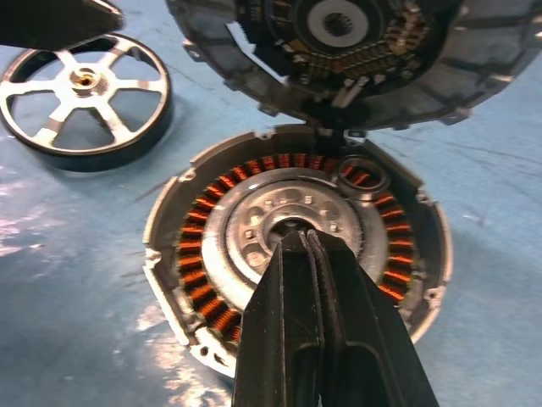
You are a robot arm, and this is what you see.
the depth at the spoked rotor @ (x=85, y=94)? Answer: 0.17 meters
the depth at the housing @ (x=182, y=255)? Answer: 0.11 meters
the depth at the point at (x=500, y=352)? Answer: 0.11 meters
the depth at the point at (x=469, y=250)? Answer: 0.14 meters
